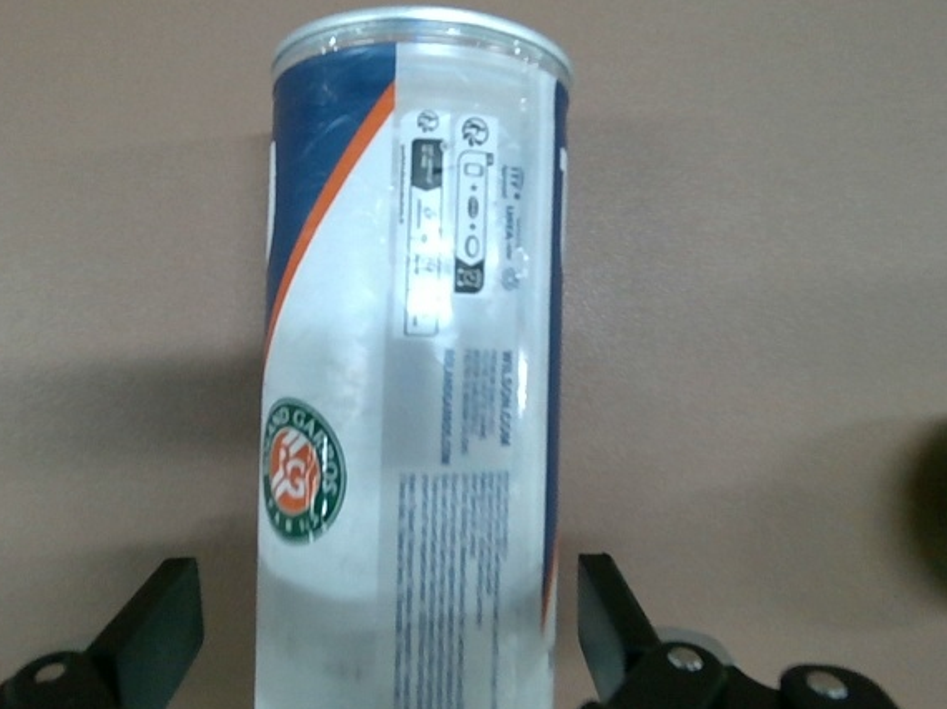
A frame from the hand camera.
Before grasping, in my camera's picture, do I need to go up or down to point straight at the can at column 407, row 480?
Up.

